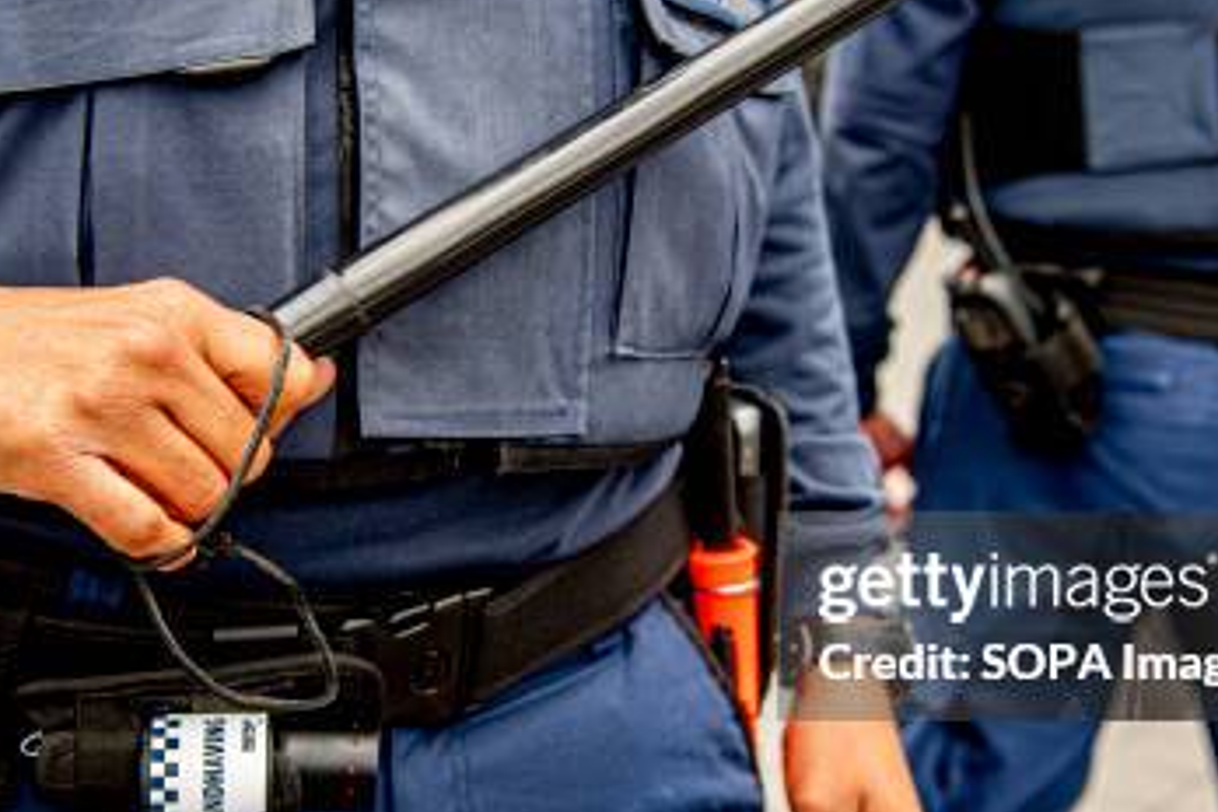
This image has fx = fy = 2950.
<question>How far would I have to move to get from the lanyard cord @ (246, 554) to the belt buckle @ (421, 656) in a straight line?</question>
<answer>10.7 centimetres.</answer>
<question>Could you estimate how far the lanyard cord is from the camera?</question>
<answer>109.1 centimetres.</answer>
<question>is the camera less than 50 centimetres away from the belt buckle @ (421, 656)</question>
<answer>No.</answer>
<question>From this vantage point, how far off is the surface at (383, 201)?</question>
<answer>113.5 centimetres.</answer>
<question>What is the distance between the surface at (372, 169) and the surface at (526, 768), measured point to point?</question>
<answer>25.3 centimetres.</answer>
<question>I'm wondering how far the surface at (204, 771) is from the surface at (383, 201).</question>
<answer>22.9 centimetres.</answer>
